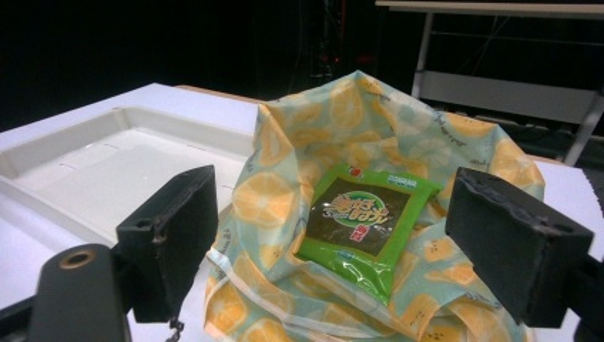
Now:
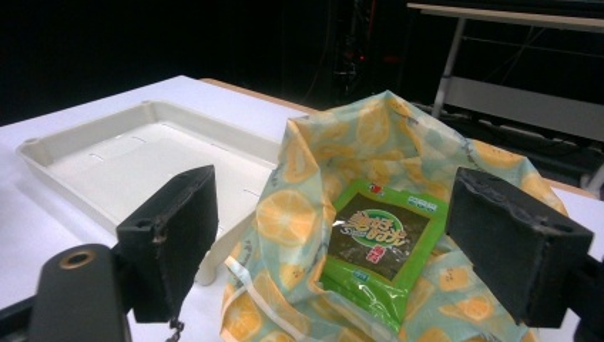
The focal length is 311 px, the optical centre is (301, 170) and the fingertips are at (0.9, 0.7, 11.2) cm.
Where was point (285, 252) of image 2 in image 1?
[264, 234]
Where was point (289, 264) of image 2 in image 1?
[269, 245]
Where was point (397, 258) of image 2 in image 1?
[380, 235]
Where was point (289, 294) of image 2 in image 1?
[270, 272]
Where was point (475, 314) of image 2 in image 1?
[461, 279]
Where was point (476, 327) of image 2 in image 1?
[462, 288]
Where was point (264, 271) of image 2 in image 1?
[242, 253]
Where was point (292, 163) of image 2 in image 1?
[267, 147]
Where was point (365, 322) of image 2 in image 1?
[349, 291]
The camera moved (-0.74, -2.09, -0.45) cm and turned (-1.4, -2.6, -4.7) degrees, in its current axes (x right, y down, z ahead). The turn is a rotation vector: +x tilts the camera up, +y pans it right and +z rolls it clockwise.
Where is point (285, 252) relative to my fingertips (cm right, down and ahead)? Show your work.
Match in image 1: (264, 234)
Lens distortion: small
Without the rotation = (264, 234) rotated by (1.4, 2.6, 4.7) degrees = (274, 223)
Shift in y = 223 − 252 = -29 px
Pixels from centre = 223 − 170 = 53 px
Depth = (focal length × move down − pixels from centre × move ahead) ÷ shift = (311 × (-2.09) − 53 × (-0.45)) ÷ (-29) = (-649.99 − (-23.85)) ÷ (-29) = -626.14 ÷ (-29) = 21.6 cm
Right of the camera = (x − centre x) × depth ÷ focal length = (285 − 301) × 21.6 ÷ 311 = -1.1 cm
Down from the camera = (y − centre y) × depth ÷ focal length = (252 − 170) × 21.6 ÷ 311 = 5.7 cm
Offset = (right, down, depth) − fingertips = (-1.1, 5.7, 21.6) − (0.9, 0.7, 11.2) = (-2.0, 5.0, 10.4) cm
Between the fingers? no
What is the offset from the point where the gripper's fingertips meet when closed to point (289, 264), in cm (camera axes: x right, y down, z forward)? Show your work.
Match in image 1: (269, 245)
Lens distortion: small
Without the rotation = (269, 245) rotated by (1.4, 2.6, 4.7) degrees = (278, 234)
Shift in y = 234 − 264 = -30 px
Pixels from centre = 234 − 170 = 64 px
Depth = (focal length × move down − pixels from centre × move ahead) ÷ shift = (311 × (-2.09) − 64 × (-0.45)) ÷ (-30) = (-649.99 − (-28.8)) ÷ (-30) = -621.19 ÷ (-30) = 20.7 cm
Right of the camera = (x − centre x) × depth ÷ focal length = (289 − 301) × 20.7 ÷ 311 = -0.8 cm
Down from the camera = (y − centre y) × depth ÷ focal length = (264 − 170) × 20.7 ÷ 311 = 6.3 cm
Offset = (right, down, depth) − fingertips = (-0.8, 6.3, 20.7) − (0.9, 0.7, 11.2) = (-1.7, 5.6, 9.5) cm
Between the fingers? no
